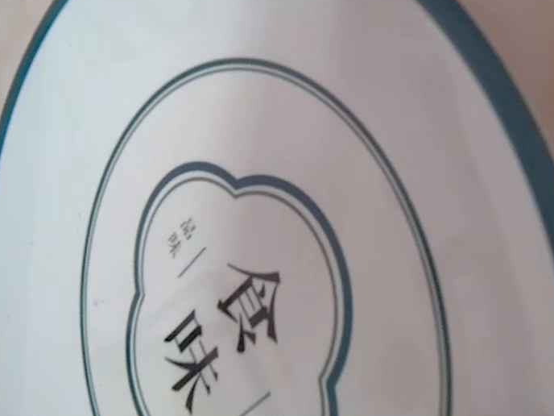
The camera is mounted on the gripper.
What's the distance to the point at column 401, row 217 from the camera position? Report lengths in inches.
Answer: About 4.4 inches from the camera.
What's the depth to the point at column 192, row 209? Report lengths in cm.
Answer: Its depth is about 15.5 centimeters.
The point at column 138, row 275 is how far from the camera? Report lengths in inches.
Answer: About 6.7 inches from the camera.
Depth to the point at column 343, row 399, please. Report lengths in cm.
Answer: That's 12.6 centimeters.
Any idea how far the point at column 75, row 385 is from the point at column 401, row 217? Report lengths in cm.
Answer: Just about 13.4 centimeters.
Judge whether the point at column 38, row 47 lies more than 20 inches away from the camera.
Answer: no
